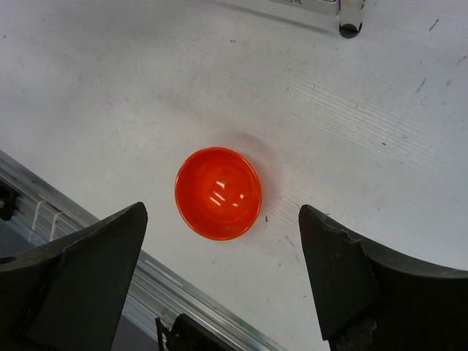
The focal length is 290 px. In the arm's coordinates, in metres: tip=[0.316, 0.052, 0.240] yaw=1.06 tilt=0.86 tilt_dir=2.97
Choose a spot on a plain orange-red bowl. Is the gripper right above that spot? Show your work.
Plain orange-red bowl: at (218, 189)
Going straight down, the gripper lands at: (293, 179)
Gap right in the image ≈ -0.089 m
Gap up in the image ≈ -0.015 m
Image right, in the arm's axes = (cos(yaw), sin(yaw)) = (cos(1.06), sin(1.06)) = (0.489, 0.872)
Image up, in the arm's axes = (-sin(yaw), cos(yaw)) = (-0.872, 0.489)
Move = gap right × image right + gap up × image up = -0.089 × (0.489, 0.872) + (-0.015) × (-0.872, 0.489) = (-0.030, -0.085) m
Goal = tip + move = (0.316, 0.052) + (-0.030, -0.085) = (0.286, -0.033) m
Distance to move = √((-0.030)² + (-0.085)²) = 0.090 m
Lined up (within 0.02 m)? 0.090 ≥ 0.02, so no
